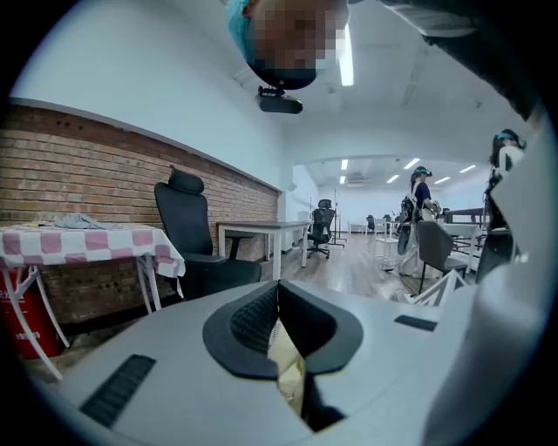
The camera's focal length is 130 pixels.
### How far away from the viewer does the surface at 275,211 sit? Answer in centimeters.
265.9 cm

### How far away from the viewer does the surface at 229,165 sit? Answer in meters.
1.332 m

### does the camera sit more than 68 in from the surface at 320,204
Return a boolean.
True

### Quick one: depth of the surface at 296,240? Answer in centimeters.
363.6 cm

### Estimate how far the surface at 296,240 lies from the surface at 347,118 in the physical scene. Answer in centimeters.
320.0 cm

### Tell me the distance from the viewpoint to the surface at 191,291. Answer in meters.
0.486 m

